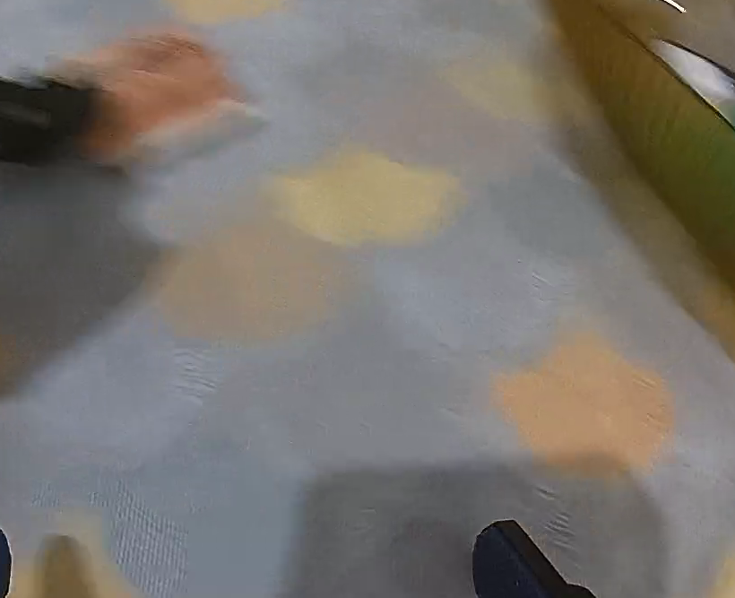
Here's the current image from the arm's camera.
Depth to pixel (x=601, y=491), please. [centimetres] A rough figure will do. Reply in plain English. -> The range from the camera to pixel (x=601, y=491) is 12 centimetres.
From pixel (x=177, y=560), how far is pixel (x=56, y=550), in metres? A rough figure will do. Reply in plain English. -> The straight-line distance between pixel (x=177, y=560) and pixel (x=56, y=550) is 0.03 metres.
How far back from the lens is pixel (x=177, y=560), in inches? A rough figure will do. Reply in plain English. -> The depth of pixel (x=177, y=560) is 4 inches.
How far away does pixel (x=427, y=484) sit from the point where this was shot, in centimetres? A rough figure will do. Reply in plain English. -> Pixel (x=427, y=484) sits 12 centimetres from the camera.
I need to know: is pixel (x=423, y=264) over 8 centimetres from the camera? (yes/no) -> Yes.
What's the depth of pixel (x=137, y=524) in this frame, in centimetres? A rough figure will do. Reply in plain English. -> The camera sees pixel (x=137, y=524) at a depth of 11 centimetres.
